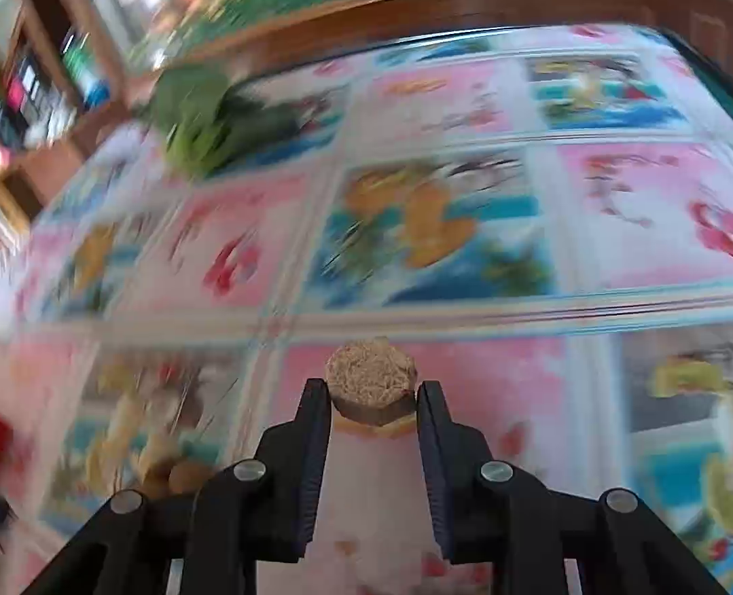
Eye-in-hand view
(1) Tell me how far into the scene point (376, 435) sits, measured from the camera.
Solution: Looks like 0.156 m.
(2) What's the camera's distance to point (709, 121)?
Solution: 0.220 m from the camera.
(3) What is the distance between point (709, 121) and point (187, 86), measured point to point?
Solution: They're about 0.427 m apart.
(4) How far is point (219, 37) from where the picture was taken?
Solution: Around 1.024 m.
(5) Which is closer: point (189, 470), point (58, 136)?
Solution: Point (189, 470) is nearer.
